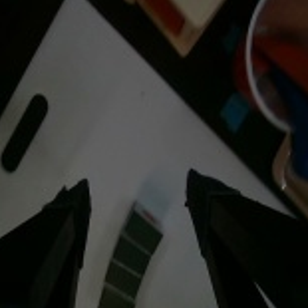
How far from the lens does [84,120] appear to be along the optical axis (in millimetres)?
338

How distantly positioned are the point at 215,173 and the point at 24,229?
0.907 feet

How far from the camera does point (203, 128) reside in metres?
0.346

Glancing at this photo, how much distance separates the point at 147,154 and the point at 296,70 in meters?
0.155

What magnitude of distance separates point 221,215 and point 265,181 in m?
0.263

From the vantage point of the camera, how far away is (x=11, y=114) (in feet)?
1.095

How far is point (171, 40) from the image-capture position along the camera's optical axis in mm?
335

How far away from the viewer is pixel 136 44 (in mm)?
337

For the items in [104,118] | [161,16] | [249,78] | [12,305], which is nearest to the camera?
[12,305]

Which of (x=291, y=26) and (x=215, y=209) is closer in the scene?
(x=215, y=209)

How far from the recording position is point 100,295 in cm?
35.1

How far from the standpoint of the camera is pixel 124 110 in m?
0.340

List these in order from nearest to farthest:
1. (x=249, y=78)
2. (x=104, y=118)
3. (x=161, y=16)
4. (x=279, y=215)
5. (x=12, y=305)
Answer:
(x=12, y=305), (x=279, y=215), (x=249, y=78), (x=161, y=16), (x=104, y=118)

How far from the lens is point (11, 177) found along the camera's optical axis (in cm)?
33.8

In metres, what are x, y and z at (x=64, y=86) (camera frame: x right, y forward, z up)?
(-0.099, 0.335, 0.056)

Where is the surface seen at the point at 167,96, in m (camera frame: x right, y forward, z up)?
(0.015, 0.341, 0.047)

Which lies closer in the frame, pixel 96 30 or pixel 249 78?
pixel 249 78

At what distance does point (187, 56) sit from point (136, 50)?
56mm

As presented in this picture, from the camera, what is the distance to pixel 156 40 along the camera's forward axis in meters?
0.337

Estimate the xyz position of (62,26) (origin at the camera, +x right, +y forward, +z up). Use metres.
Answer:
(-0.100, 0.331, 0.104)

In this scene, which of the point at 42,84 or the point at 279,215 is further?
the point at 42,84

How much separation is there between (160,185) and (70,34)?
0.158 meters

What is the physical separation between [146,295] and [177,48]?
20.8 centimetres
